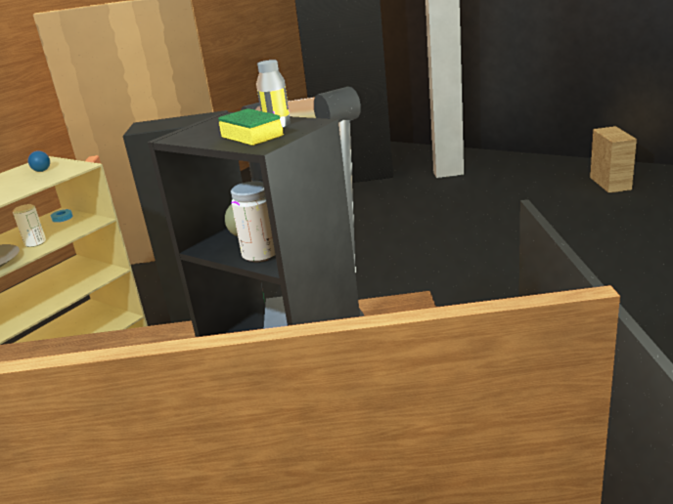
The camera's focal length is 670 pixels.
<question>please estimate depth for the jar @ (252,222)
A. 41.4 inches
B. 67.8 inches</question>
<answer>A.</answer>
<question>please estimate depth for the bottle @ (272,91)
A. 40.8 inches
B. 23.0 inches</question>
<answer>A.</answer>
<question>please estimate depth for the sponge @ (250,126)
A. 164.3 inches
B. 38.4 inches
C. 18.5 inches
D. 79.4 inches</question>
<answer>B.</answer>
